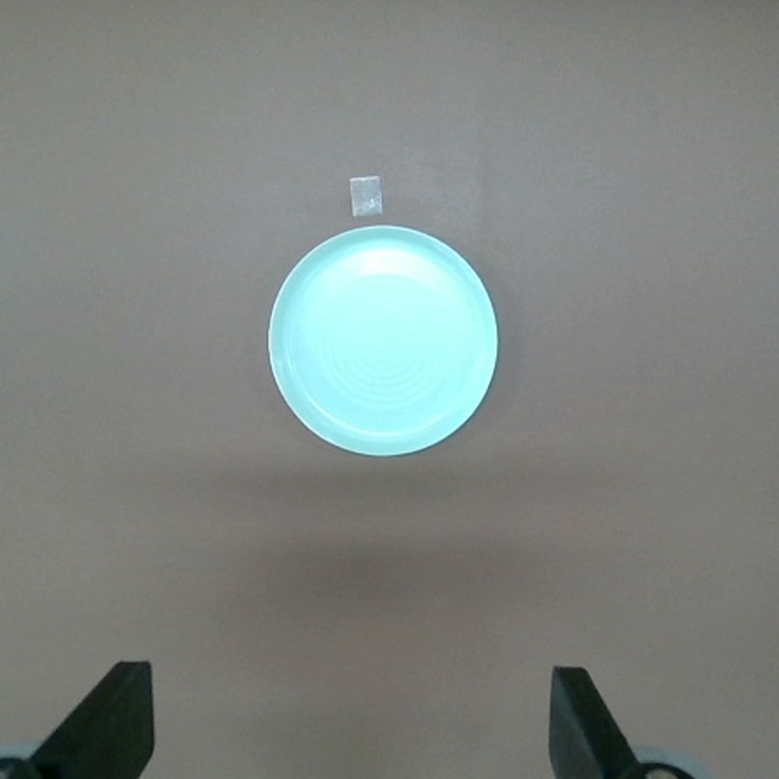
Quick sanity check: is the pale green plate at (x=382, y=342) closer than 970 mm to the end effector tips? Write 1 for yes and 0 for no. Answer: 1
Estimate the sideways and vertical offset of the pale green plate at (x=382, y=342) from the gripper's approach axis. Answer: left 1 mm; up 96 mm
